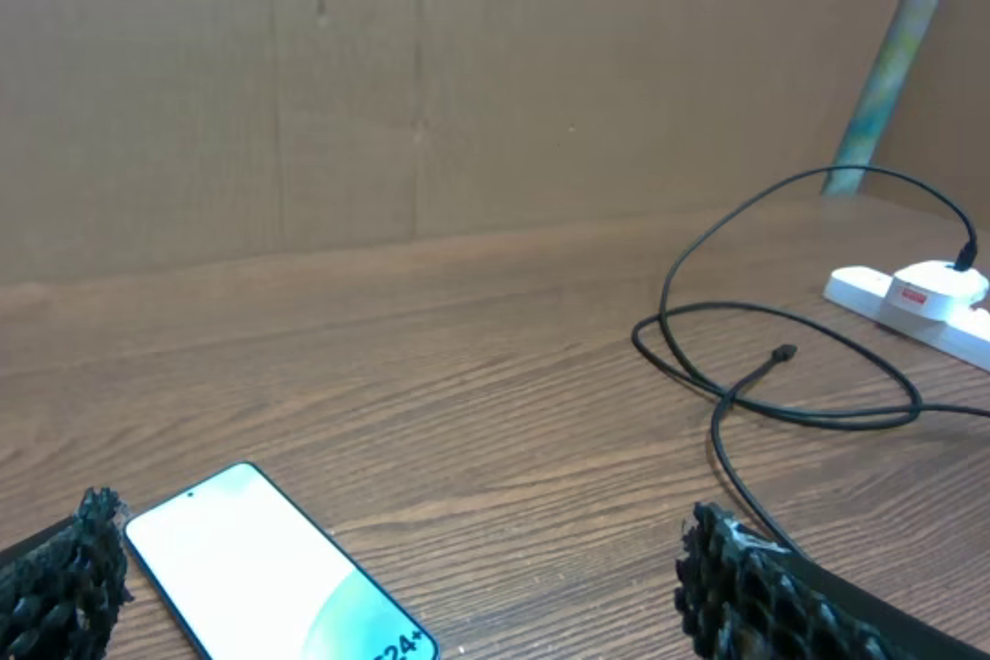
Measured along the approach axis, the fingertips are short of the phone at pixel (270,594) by 117 millimeters.
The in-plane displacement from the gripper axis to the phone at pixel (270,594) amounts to 63 millimeters to the left and 152 millimeters down.
